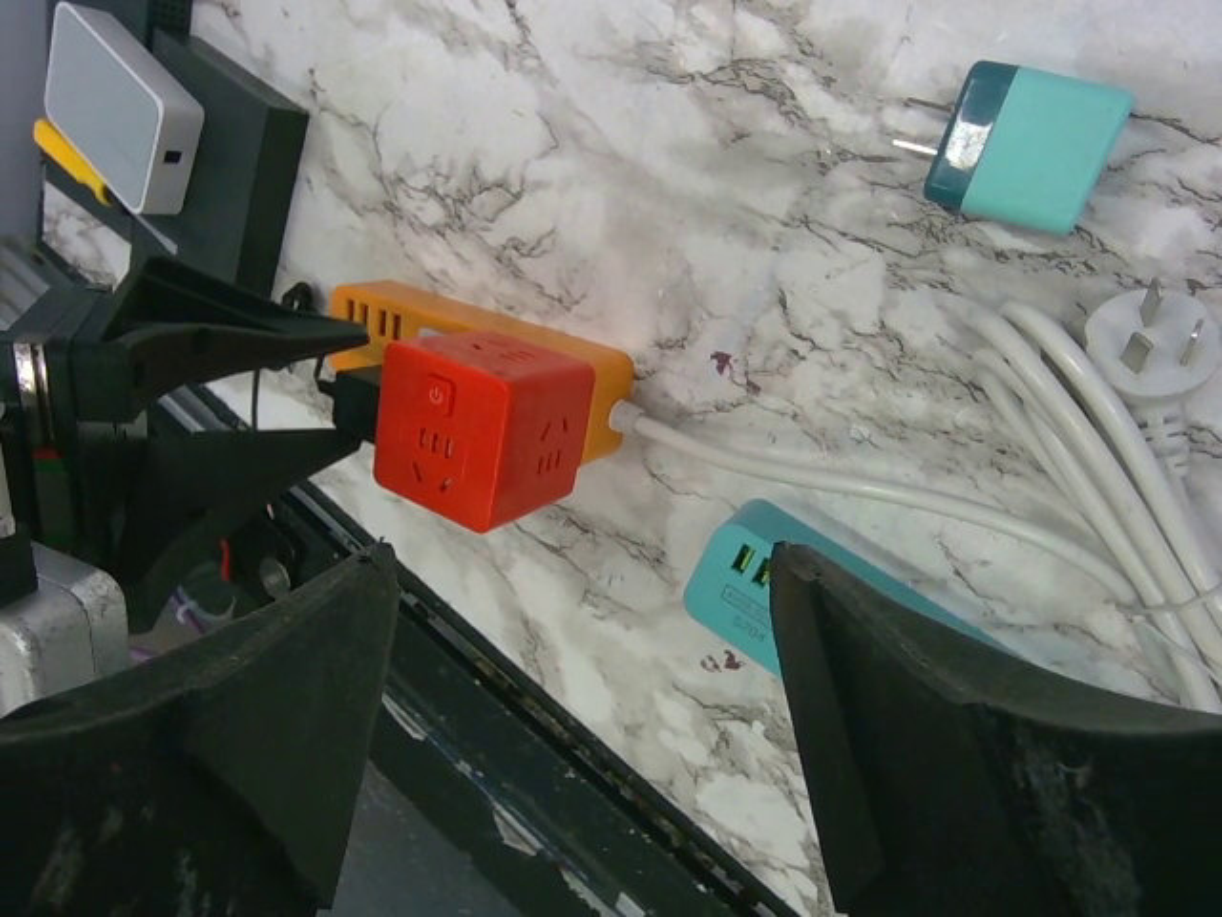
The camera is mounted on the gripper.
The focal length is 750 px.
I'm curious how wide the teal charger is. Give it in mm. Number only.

45

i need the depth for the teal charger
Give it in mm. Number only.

215

